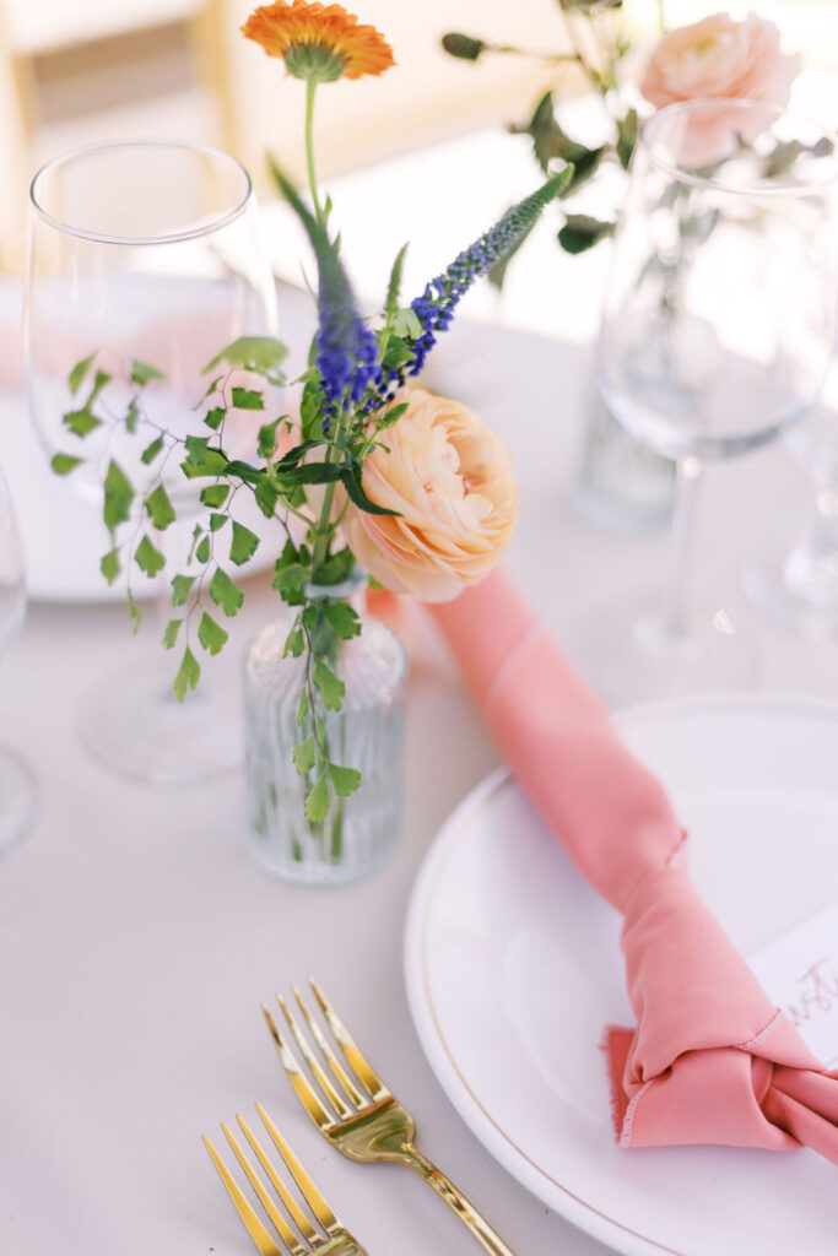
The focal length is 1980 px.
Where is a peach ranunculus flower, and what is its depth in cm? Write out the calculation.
Location: (434, 502)
Edges: (417, 594), (453, 401)
Span in pixels = √((453 − 417)² + (594 − 401)²) = 196 px
Actual span ≈ 5.5 cm
Depth = focal length × actual span ÷ span in pixels = 1980 × 5.5 ÷ 196 = 55.6 cm
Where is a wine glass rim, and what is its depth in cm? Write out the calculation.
Location: (142, 239)
Edges: (30, 194), (250, 191)
Span in pixels = √((250 − 30)² + (194 − 191)²) = 220 px
Actual span ≈ 7.0 cm
Depth = focal length × actual span ÷ span in pixels = 1980 × 7.0 ÷ 220 = 63.0 cm
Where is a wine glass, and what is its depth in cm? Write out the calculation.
Location: (135, 315)
Edges: (135, 140), (160, 783)
Span in pixels = √((160 − 135)² + (783 − 140)²) = 643 px
Actual span ≈ 21.1 cm
Depth = focal length × actual span ÷ span in pixels = 1980 × 21.1 ÷ 643 = 65.0 cm
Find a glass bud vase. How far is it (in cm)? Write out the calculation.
Location: (345, 742)
Edges: (319, 883), (334, 586)
Span in pixels = √((334 − 319)² + (883 − 586)²) = 297 px
Actual span ≈ 9.9 cm
Depth = focal length × actual span ÷ span in pixels = 1980 × 9.9 ÷ 297 = 66.0 cm
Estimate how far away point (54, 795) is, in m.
0.699
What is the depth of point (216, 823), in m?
0.693
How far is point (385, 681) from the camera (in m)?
0.652
